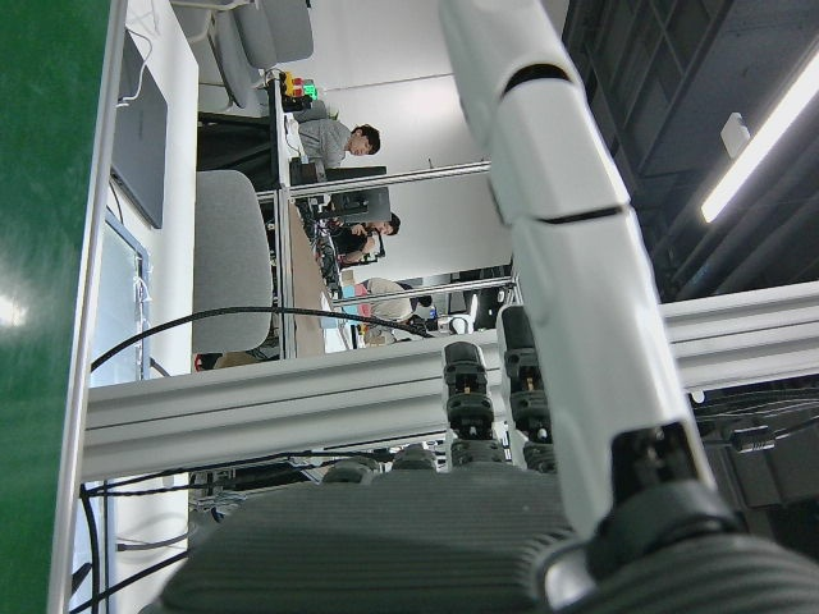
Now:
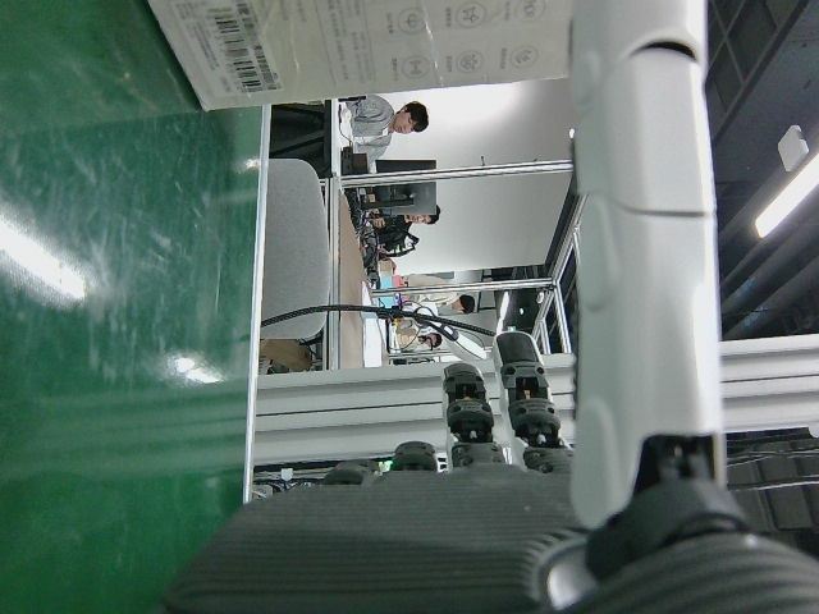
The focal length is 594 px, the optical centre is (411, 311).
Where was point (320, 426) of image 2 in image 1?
[199, 429]
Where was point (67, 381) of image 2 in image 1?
out of view
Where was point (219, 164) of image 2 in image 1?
[11, 154]
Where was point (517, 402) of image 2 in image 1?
moved
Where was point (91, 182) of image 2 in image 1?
out of view
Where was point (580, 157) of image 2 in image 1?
moved
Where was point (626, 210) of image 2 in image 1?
moved
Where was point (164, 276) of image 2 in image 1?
out of view
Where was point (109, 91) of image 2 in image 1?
out of view
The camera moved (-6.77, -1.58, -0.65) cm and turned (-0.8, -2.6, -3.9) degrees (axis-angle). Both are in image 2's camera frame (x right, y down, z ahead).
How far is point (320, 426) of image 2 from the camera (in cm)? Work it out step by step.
Match in image 1: (199, 429)
Lens distortion: small
With the camera's turn undone = (199, 429) rotated by (0.8, 2.6, 3.9) degrees = (222, 405)
Parallax in x = 222 − 320 = -98 px
Pixels from centre = 222 − 411 = -189 px
Depth = (focal length × move right − pixels from centre × move ahead) / parallax = (594 × (-6.77) − (-189) × (-0.65)) / (-98) = (-4021.38 − 122.85) / (-98) = -4144.23 / (-98) = 42.3 cm
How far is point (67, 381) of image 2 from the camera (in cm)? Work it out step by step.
Match in image 1: out of view, so can't triangulate
Estimated depth ≈ 13.7 cm
